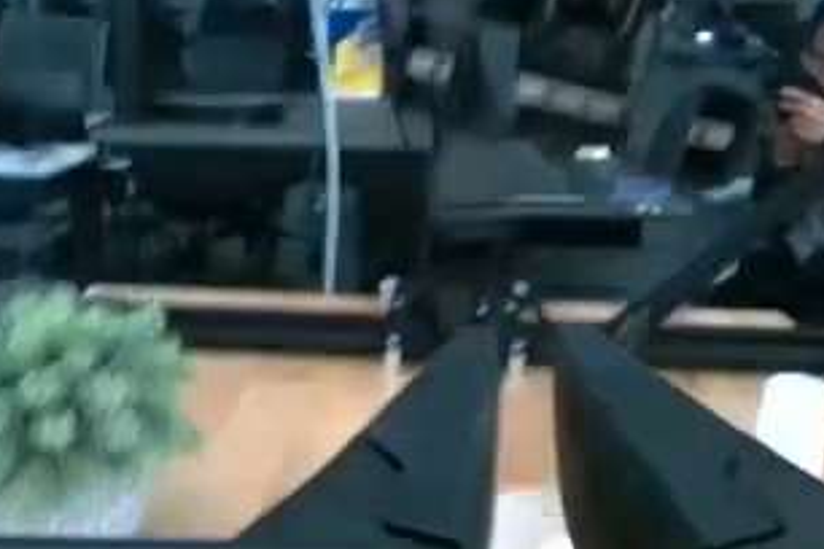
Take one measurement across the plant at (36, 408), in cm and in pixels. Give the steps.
Actual size: about 11.0 cm
Edges: (6, 303), (63, 502)
Size in the image = sqrt((63 - 6)^2 + (502 - 303)^2) = 207 px
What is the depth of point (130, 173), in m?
1.191
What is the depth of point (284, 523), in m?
0.060
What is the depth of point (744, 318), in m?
0.906
